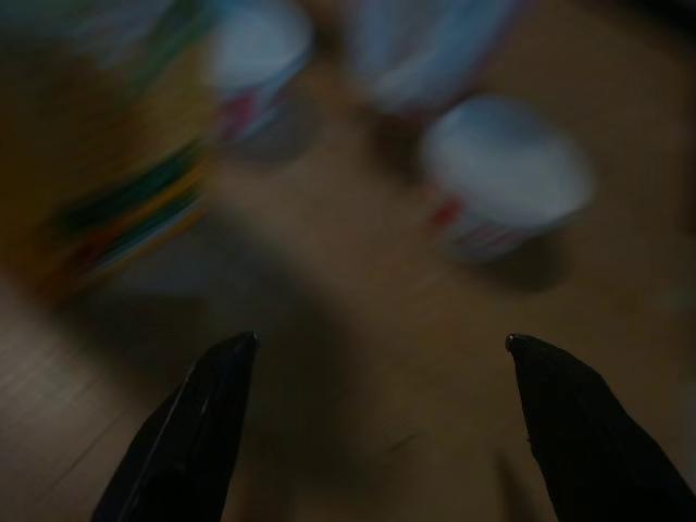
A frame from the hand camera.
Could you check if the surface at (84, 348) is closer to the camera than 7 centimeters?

no

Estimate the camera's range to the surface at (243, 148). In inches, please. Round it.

It's 9 inches away.

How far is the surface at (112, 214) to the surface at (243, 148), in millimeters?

It's about 98 millimeters.

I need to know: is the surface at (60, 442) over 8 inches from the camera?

no

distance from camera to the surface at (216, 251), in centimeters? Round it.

Approximately 19 centimeters.

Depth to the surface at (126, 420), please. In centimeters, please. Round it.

Somewhere near 16 centimeters.

